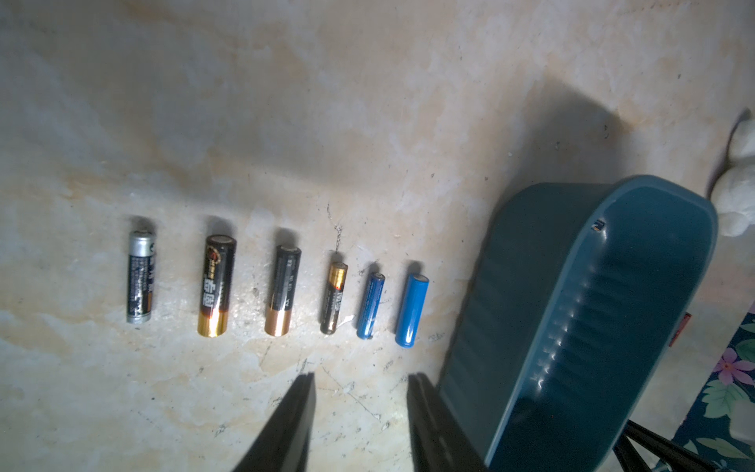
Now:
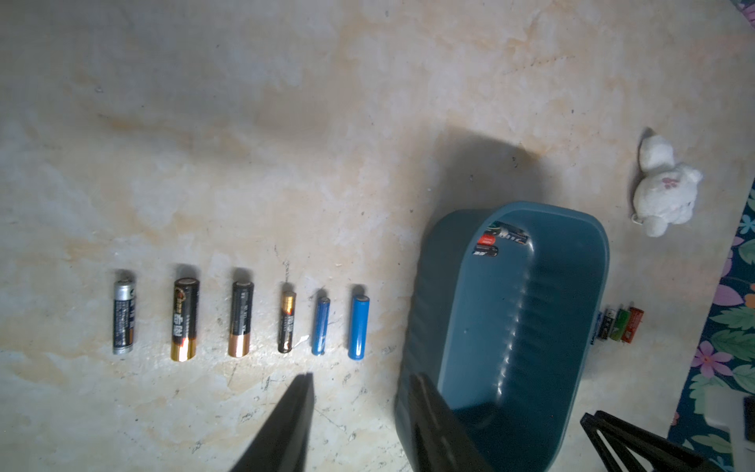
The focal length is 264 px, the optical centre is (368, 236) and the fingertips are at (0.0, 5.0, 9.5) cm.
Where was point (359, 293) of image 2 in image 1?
[415, 271]
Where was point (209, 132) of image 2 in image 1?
[260, 39]
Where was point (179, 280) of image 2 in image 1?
[211, 236]
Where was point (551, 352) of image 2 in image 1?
[610, 353]
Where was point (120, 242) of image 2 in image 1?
[136, 180]
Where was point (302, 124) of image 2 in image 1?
[377, 46]
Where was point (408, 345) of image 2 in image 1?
[460, 334]
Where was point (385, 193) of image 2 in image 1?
[461, 152]
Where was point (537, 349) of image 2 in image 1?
[594, 348]
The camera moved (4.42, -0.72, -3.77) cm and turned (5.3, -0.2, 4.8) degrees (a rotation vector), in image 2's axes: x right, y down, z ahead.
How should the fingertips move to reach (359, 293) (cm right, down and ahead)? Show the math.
In image 1: (415, 271)
Lens distortion: small
With the camera's turn undone = (415, 271) rotated by (-5.3, 0.2, -4.8) degrees = (421, 292)
Parallax in x = 421 - 359 = 62 px
Pixels from centre = 421 - 368 = 53 px
Depth = (focal length * move right - pixels from centre * move ahead) / parallax = (264 * 4.42 - 53 * (-3.77)) / 62 = (1166.88 - (-199.81)) / 62 = 1366.69 / 62 = 22.0 cm
Right of the camera ~ -0.8 cm
Down from the camera ~ 4.5 cm
From the fingertips = (right, down, depth) - fingertips = (-0.8, 4.5, 22.0) - (0.0, 5.0, 9.5) = (-0.8, -0.5, 12.5) cm
Between the fingers? no
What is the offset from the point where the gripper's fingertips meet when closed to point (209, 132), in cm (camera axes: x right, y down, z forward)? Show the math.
In image 1: (260, 39)
Lens distortion: small
With the camera's turn undone = (260, 39) rotated by (-5.3, 0.2, -4.8) degrees = (253, 84)
Parallax in y = 84 - 132 = -48 px
Pixels from centre = 84 - 236 = -152 px
Depth = (focal length * move down - pixels from centre * move ahead) / parallax = (264 * (-0.72) - (-152) * (-3.77)) / (-48) = (-190.08 - 573.04) / (-48) = -763.12 / (-48) = 15.9 cm
Right of the camera ~ -9.6 cm
Down from the camera ~ -5.9 cm
From the fingertips = (right, down, depth) - fingertips = (-9.6, -5.9, 15.9) - (0.0, 5.0, 9.5) = (-9.6, -10.9, 6.4) cm
Between the fingers? no
